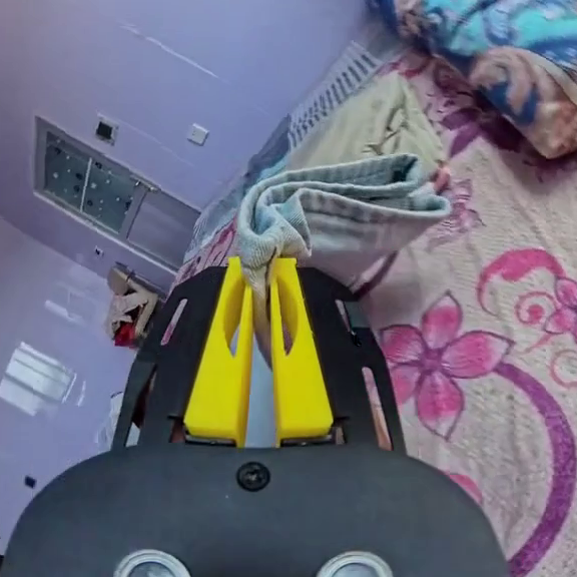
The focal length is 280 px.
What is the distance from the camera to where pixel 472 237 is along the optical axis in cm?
25.2

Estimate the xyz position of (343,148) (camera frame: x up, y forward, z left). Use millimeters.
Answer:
(210, 398, -88)

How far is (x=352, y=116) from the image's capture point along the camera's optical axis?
1.436ft

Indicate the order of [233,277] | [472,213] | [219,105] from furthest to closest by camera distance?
1. [219,105]
2. [472,213]
3. [233,277]

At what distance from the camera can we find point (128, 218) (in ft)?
5.990

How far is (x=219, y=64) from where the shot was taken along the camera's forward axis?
38.27 inches

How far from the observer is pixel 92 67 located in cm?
92.3

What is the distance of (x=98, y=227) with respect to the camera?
192.2cm

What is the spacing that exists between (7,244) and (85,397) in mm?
1682

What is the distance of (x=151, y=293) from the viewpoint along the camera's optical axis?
91.92 inches

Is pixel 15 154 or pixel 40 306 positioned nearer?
pixel 15 154

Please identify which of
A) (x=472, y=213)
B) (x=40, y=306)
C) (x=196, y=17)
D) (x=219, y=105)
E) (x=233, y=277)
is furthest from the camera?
(x=40, y=306)

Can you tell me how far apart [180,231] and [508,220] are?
1.948 m

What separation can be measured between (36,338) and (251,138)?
8.153 feet

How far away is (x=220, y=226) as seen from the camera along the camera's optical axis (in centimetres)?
112.2

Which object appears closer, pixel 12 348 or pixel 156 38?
pixel 156 38

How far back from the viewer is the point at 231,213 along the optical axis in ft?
3.661

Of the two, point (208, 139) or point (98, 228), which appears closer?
point (208, 139)

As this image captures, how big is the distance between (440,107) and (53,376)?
2.955 m

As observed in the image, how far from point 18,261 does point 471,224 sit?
10.592 ft

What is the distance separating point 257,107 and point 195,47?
1.325 feet

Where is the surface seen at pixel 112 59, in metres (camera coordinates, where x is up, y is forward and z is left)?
(1.096, 0.904, 0.828)

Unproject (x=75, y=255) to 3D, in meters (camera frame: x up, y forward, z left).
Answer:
(0.276, 2.236, 2.048)
